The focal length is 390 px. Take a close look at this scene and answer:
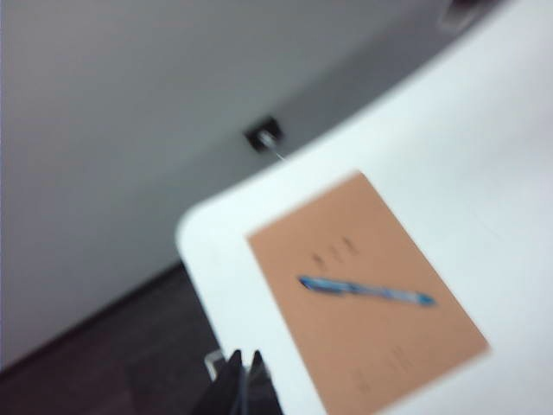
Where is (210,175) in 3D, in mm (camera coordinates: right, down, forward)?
(-197, -87, 1049)

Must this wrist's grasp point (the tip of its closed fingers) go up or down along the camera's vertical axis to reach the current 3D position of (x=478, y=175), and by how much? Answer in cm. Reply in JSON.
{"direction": "up", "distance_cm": 7.7}

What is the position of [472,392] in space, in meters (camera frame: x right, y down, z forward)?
(0.183, 0.179, 0.383)

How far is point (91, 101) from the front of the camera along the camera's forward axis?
2.413ft

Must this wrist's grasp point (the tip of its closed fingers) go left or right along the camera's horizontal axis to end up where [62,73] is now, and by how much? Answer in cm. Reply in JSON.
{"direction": "left", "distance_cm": 36.7}

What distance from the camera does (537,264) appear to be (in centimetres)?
41.6

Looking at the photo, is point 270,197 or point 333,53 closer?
point 270,197

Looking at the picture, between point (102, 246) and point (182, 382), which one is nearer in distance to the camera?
point (102, 246)

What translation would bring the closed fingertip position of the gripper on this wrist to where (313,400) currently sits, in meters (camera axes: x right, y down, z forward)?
(0.041, 0.167, 0.325)

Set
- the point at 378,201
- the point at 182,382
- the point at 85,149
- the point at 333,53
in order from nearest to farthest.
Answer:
the point at 378,201, the point at 85,149, the point at 333,53, the point at 182,382

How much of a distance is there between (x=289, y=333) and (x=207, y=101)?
0.577 meters

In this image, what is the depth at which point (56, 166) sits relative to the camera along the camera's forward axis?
0.809 metres

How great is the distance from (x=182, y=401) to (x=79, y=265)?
19.44 inches

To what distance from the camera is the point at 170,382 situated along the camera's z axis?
1197mm

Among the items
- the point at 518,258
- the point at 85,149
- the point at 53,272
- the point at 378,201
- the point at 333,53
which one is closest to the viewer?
the point at 518,258

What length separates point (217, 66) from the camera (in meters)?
0.801

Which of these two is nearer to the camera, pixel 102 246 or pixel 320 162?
pixel 320 162

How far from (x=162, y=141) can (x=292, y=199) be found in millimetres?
470

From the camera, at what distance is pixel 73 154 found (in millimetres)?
806

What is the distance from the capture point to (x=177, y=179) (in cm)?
100.2

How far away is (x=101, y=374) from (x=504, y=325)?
127.0 cm

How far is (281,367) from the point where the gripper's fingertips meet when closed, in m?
0.377

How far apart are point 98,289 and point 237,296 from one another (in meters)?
0.896

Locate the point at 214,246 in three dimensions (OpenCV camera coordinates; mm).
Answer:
(-95, 53, 541)

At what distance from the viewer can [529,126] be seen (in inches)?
18.92

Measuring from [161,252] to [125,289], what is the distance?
0.197 m

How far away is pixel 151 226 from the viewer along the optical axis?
43.30 inches
